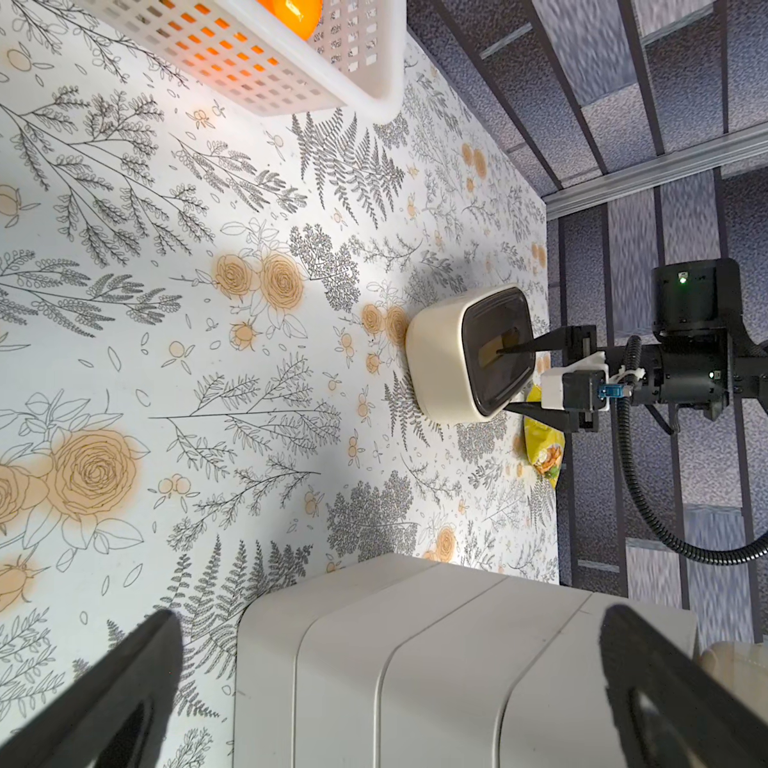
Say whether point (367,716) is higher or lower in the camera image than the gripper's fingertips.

Lower

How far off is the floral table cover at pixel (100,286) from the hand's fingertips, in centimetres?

Around 22.7 cm

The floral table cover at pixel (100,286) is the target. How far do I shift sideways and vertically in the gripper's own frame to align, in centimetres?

15.3 cm to the left, then 2.6 cm up

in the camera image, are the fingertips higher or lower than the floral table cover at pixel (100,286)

Lower

